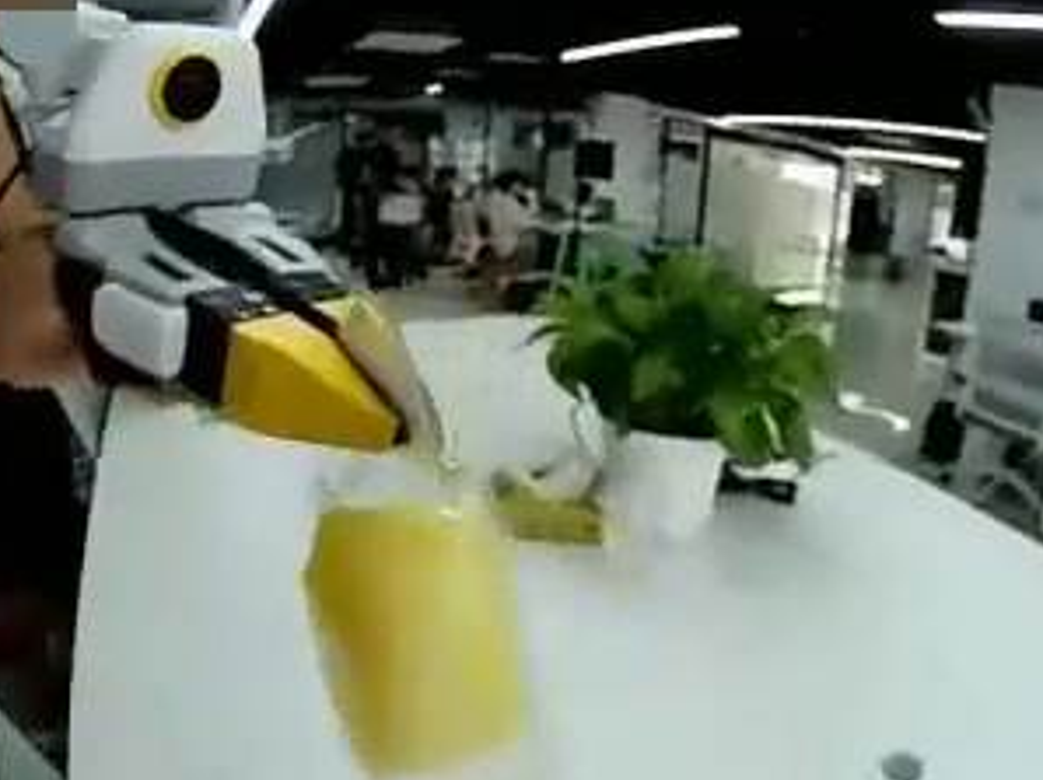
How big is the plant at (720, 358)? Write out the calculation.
True span ≈ 34.1 cm
Edges: (544, 306), (829, 391)
Span in pixels = √((829 - 544)² + (391 - 306)²) = 297 px
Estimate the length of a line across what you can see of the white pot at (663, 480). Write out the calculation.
True span ≈ 13.3 cm
Edges: (604, 484), (716, 492)
Span in pixels = √((716 - 604)² + (492 - 484)²) = 112 px
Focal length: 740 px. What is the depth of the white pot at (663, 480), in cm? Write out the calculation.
Distance = focal length × true span / span in pixels = 740 × 13.3 / 112 = 87.9 cm
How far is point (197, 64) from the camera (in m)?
0.187
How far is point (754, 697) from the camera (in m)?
0.598
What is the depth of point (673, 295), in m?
0.745
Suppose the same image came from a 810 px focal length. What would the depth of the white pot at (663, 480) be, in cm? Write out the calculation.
Distance = focal length × true span / span in pixels = 810 × 13.3 / 112 = 96.2 cm
